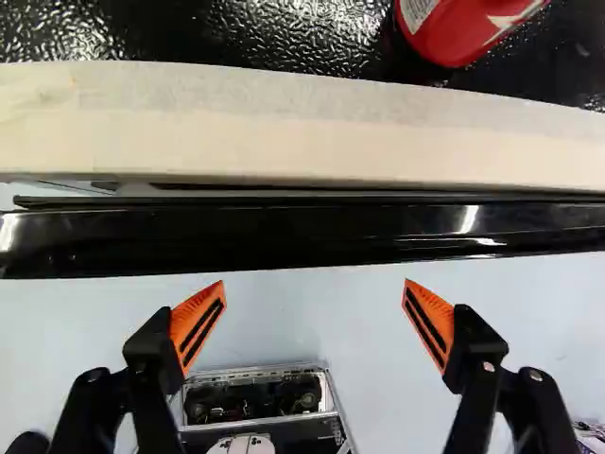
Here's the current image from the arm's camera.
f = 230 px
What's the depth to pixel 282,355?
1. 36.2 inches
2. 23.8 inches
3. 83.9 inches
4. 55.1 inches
1.
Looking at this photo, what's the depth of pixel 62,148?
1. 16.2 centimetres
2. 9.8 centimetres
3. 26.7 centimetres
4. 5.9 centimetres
2.
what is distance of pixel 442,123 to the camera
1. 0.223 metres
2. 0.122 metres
2.
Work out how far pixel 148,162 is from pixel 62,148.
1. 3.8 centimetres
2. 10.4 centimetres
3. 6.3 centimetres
1.
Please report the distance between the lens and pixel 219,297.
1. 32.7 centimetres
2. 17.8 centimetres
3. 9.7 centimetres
2.
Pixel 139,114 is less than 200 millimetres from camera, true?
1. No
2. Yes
2.
